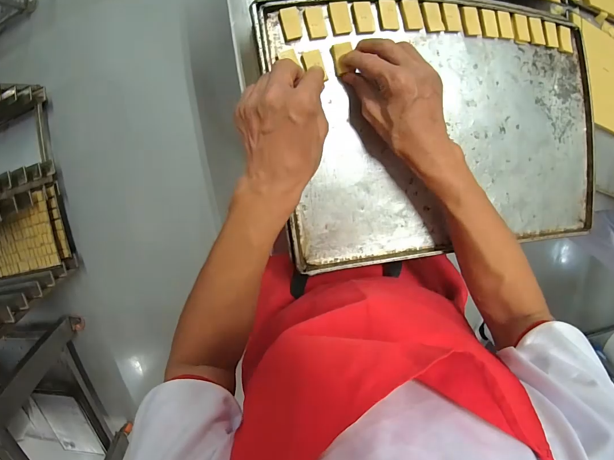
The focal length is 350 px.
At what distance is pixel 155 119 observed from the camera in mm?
1218

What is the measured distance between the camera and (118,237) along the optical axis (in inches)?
51.77

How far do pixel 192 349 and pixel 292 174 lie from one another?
0.199 metres

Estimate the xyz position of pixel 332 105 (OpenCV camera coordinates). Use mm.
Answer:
(28, -141, 379)

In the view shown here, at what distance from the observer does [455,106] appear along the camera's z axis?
1.270ft

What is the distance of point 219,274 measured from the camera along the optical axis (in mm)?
340

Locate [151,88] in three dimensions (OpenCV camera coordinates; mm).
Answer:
(-587, -560, 1177)

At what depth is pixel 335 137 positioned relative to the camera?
1.269 feet

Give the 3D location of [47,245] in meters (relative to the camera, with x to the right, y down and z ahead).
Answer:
(-0.968, 0.015, 1.053)

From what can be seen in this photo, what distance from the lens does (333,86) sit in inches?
14.64

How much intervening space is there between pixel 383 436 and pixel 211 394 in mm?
153

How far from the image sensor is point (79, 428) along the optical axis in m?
1.273

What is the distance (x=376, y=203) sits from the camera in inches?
16.08

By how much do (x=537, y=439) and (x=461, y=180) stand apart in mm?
248

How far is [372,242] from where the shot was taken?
16.45 inches

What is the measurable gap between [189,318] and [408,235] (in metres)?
0.270
